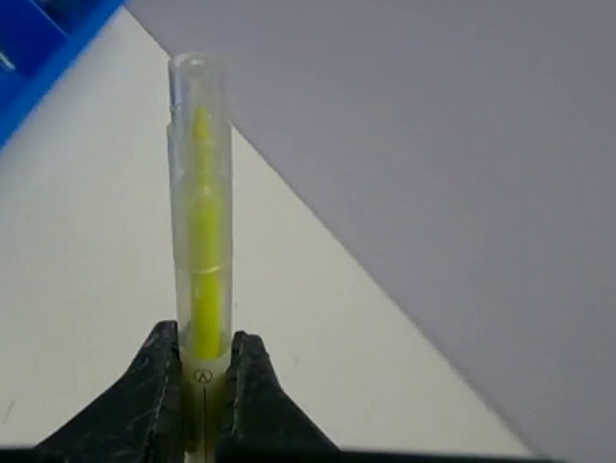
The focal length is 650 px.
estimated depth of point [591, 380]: 732 mm
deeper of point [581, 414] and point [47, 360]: point [581, 414]
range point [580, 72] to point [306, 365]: 309 mm
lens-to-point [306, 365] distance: 571 mm
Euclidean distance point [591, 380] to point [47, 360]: 587 mm
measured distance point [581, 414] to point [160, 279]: 556 mm
